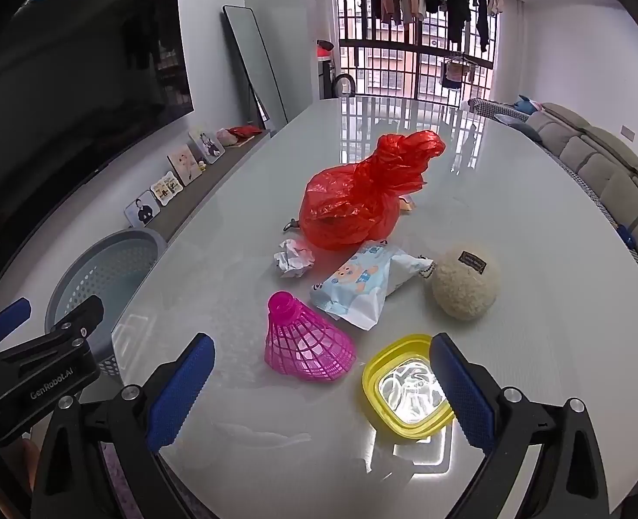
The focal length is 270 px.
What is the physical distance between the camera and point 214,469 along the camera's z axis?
5.25 inches

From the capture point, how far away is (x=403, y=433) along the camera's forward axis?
0.14m

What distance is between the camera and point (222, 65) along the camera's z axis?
1450mm

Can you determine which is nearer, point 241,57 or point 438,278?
point 438,278

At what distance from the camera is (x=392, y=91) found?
330.6cm

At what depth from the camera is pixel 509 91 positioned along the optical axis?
2.48 metres

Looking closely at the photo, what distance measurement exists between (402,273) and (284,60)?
2328 millimetres

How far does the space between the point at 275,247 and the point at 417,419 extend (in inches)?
8.78

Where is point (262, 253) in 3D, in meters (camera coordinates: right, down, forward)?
(-0.063, -0.006, 0.290)

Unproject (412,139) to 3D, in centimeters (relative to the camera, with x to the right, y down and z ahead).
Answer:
(7.6, -9.9, 19.4)

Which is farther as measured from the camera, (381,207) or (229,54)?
(229,54)

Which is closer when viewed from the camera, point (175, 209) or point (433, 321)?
point (433, 321)

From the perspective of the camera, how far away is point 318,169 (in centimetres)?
43.7

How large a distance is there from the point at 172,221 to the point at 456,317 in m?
1.10

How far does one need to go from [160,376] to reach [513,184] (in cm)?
58.5

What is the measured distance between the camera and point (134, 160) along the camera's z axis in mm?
960

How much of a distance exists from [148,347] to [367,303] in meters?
0.20

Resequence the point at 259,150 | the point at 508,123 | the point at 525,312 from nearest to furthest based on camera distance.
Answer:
the point at 525,312, the point at 259,150, the point at 508,123

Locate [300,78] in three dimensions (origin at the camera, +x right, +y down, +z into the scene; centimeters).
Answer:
(-16.1, -157.1, 191.9)

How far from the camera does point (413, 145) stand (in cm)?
19.3

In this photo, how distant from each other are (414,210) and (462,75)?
352.1 cm

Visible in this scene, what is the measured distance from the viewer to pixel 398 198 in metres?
0.25

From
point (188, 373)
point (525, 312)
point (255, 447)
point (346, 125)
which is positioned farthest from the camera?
point (346, 125)
